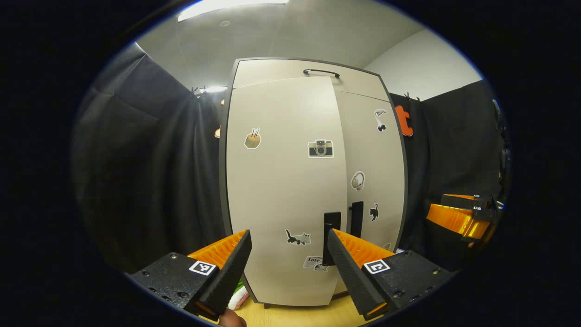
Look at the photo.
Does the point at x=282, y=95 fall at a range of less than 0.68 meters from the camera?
Yes.
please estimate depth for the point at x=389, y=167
I'd estimate 35.1 centimeters.
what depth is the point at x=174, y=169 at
It's roughly 57.2 centimeters from the lens.
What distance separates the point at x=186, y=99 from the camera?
Roughly 62.9 centimeters.
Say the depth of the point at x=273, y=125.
Depth: 30.5 centimeters.
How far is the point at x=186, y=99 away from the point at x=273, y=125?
Straight line: 73.4 centimeters.
